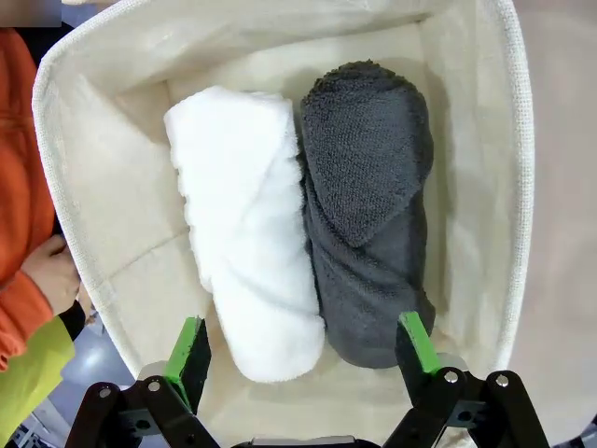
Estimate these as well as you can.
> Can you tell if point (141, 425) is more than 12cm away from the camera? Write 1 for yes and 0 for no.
0
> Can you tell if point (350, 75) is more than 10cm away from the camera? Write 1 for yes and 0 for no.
1
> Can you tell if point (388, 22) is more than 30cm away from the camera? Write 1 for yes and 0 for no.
0
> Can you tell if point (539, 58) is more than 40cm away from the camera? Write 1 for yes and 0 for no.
0
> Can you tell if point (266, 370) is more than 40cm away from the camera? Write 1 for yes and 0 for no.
0
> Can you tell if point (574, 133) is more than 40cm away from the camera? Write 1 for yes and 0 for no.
0
